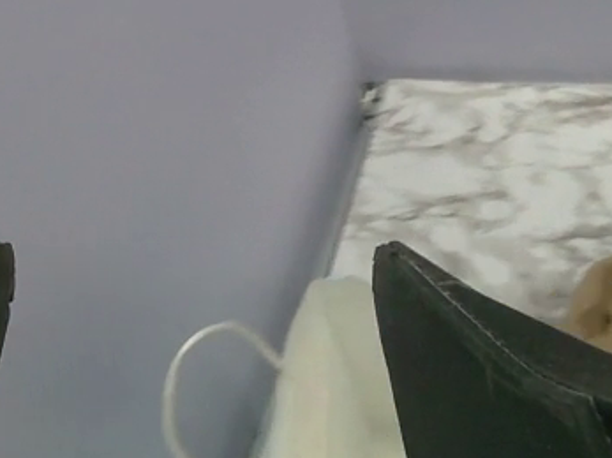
d(pixel (247,78), pixel (246,321)) (centimeters): 23.2
nearer of pixel (111,409) and pixel (357,420): pixel (111,409)
pixel (247,78) distance to camera (centimeters): 61.0
pixel (240,182) compared to pixel (30,148), nearer: pixel (30,148)
estimated depth of pixel (387,326) (centimeters): 14.5
3D distance between pixel (111,409) and pixel (30,148) (centimeters): 20.5
lens-to-pixel (246,321) distance (centimeters): 67.3
